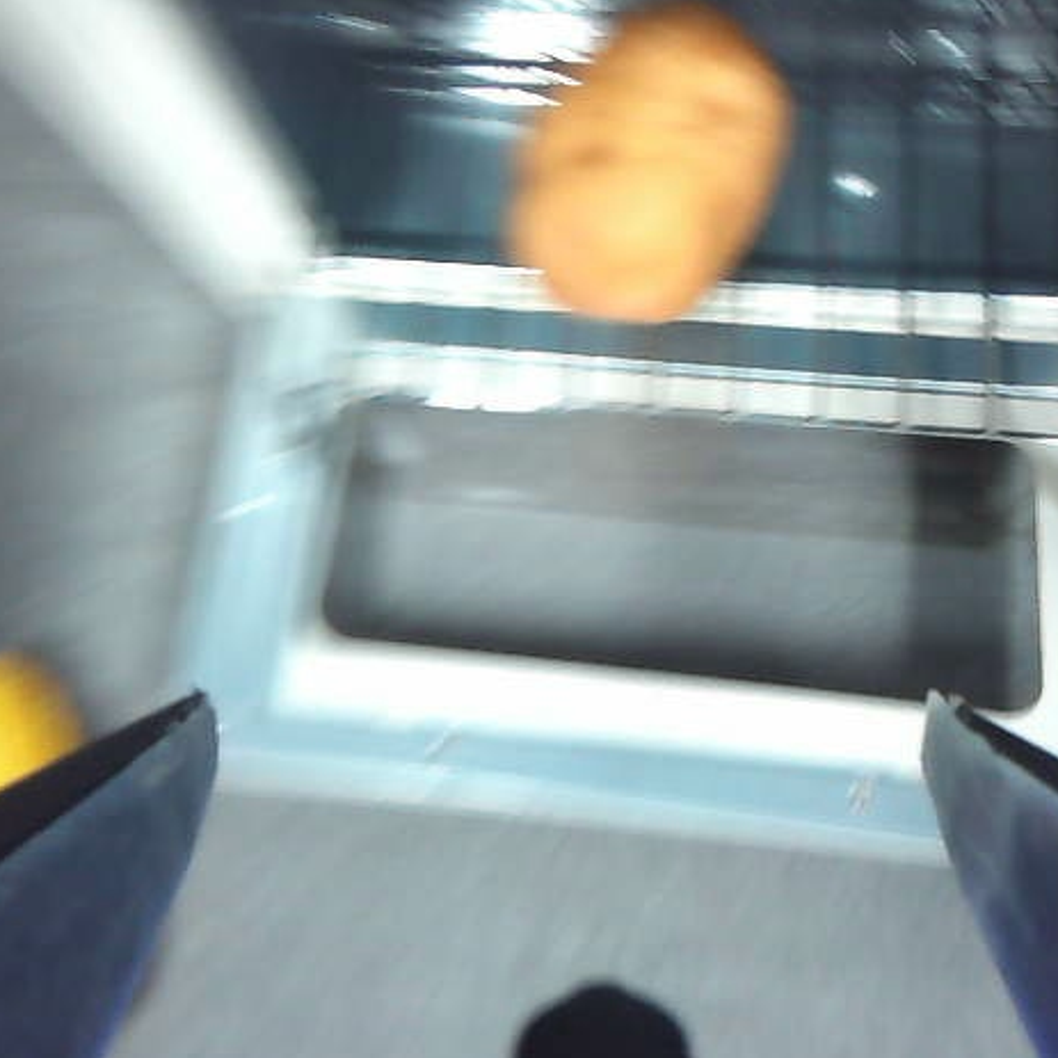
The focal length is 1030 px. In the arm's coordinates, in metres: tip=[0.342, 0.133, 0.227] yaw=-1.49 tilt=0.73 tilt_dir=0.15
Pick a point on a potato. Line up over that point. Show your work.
Potato: at (645, 174)
Where the gripper would land: (620, 828)
Gap right in the image ~ 0.007 m
Gap up in the image ~ 0.140 m
Image right, in the arm's axes = (cos(yaw), sin(yaw)) = (cos(-1.49), sin(-1.49)) = (0.081, -0.997)
Image up, in the arm's axes = (-sin(yaw), cos(yaw)) = (0.997, 0.081)
Move = gap right * image right + gap up * image up = 0.007 * (0.081, -0.997) + 0.140 * (0.997, 0.081) = (0.140, 0.004) m
Goal = tip + move = (0.342, 0.133) + (0.140, 0.004) = (0.482, 0.137) m
Distance to move = sqrt(0.140**2 + 0.004**2) = 0.140 m
Already lined up (within 0.02 m)? 0.140 >= 0.02, so no
